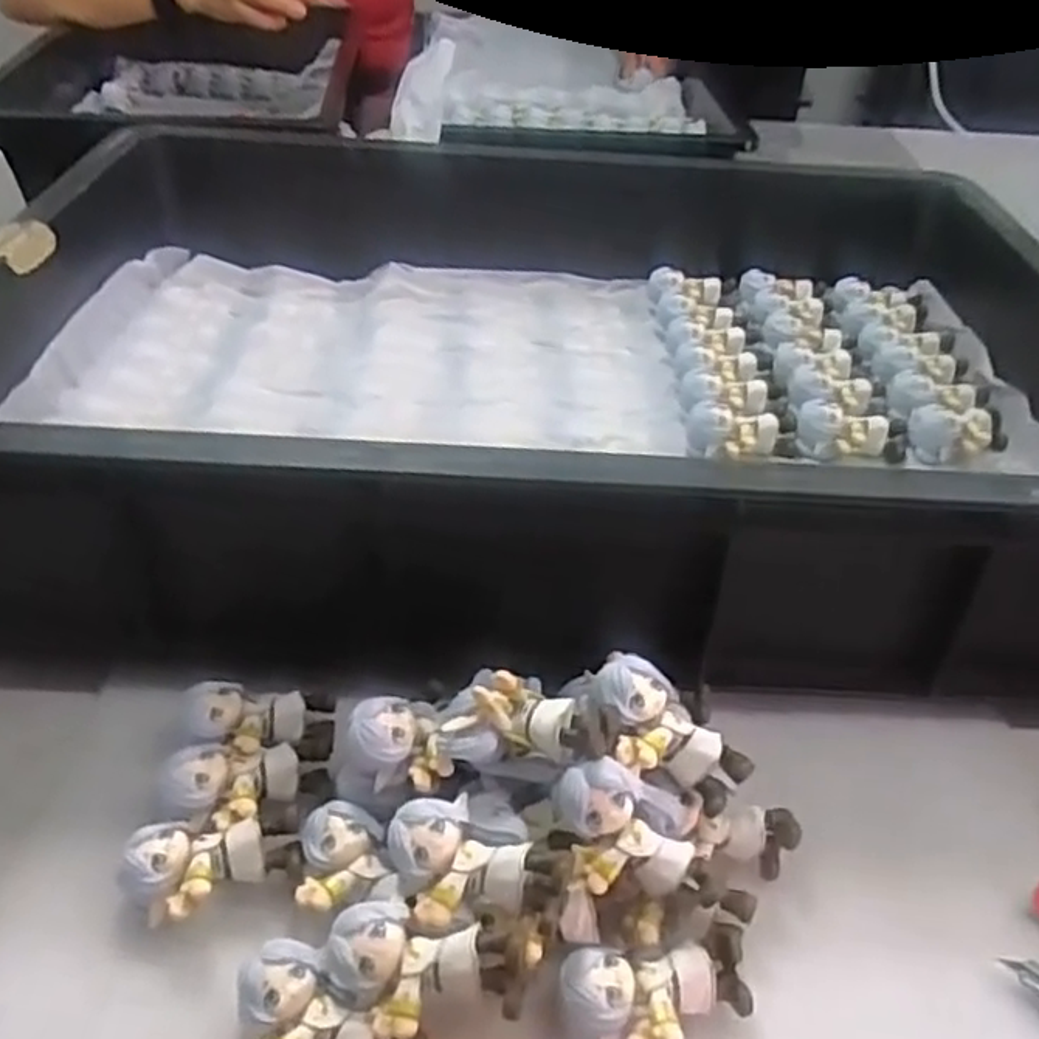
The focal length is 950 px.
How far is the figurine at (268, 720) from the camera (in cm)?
39.1
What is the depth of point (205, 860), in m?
0.326
